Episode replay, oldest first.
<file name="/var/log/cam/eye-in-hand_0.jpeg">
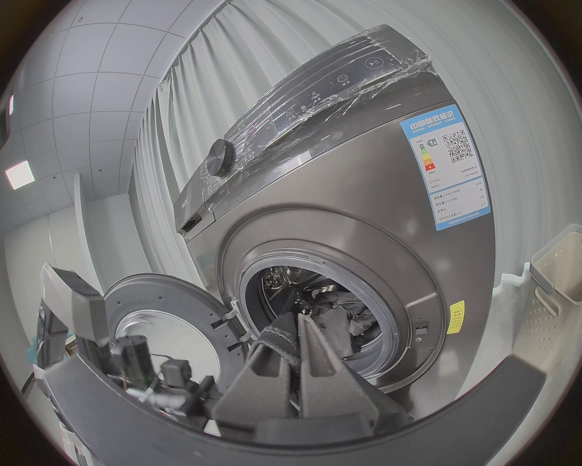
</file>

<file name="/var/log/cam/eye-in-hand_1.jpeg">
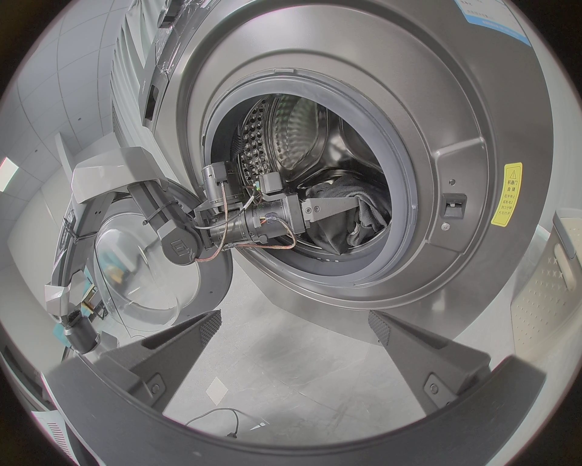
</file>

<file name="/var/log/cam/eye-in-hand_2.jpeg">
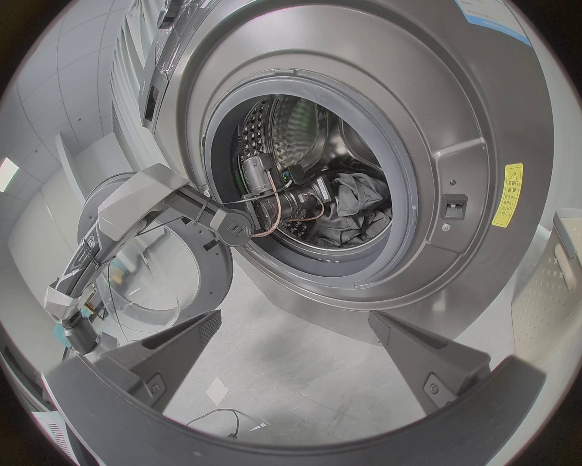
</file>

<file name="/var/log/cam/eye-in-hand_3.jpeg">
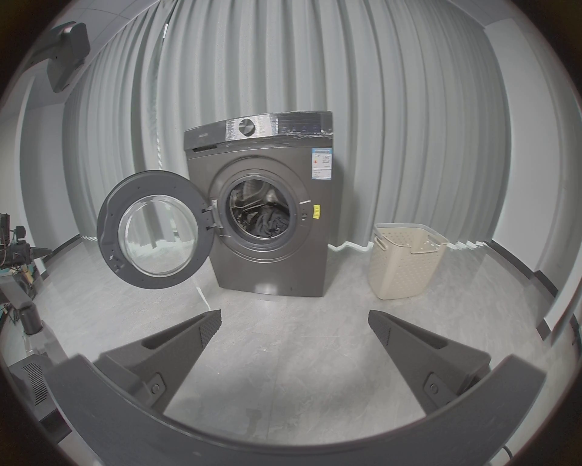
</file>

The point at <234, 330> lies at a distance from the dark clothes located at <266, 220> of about 54.6 centimetres.
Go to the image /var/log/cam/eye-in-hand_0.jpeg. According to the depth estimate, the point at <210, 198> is 26.7 centimetres from the camera.
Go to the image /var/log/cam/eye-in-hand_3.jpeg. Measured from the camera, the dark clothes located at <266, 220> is 76.5 centimetres away.
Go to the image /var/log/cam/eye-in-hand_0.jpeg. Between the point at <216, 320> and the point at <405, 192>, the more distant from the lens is the point at <216, 320>.
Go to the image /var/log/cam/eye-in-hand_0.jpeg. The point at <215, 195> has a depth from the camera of 25.9 centimetres.
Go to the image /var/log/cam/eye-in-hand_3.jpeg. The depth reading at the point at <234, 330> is 62.9 centimetres.
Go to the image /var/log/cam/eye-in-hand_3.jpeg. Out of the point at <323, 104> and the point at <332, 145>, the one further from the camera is the point at <323, 104>.
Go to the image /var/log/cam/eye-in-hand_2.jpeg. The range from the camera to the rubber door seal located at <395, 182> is 11.4 centimetres.
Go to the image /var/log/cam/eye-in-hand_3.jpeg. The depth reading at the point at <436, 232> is 70.2 centimetres.
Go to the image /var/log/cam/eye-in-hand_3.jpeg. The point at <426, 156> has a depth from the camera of 88.2 centimetres.
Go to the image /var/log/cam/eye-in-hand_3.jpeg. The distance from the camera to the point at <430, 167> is 90.6 centimetres.
